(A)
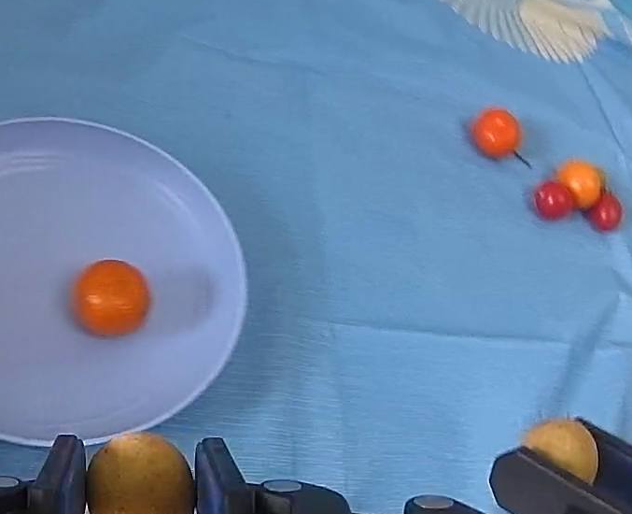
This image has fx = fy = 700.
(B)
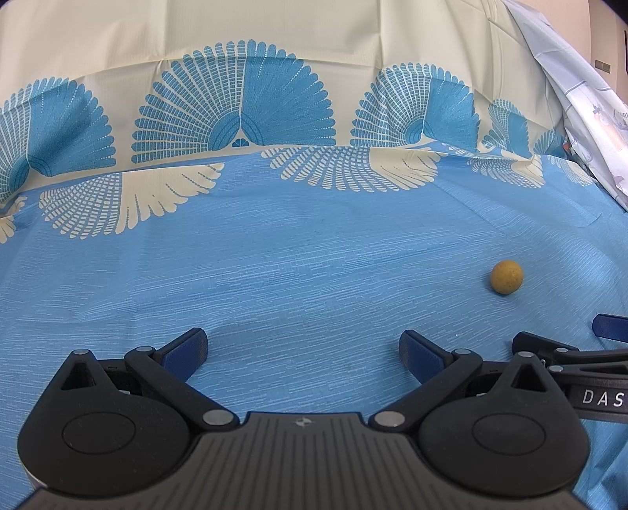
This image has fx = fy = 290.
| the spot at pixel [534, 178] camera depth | 37.4 cm |
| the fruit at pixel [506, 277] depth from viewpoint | 16.8 cm |
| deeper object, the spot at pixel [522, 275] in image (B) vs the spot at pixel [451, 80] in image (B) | the spot at pixel [451, 80] in image (B) |
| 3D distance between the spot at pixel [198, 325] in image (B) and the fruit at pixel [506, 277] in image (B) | 20.1 cm |
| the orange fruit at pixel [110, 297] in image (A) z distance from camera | 31.3 cm |
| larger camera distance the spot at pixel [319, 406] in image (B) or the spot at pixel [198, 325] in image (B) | the spot at pixel [198, 325] in image (B) |
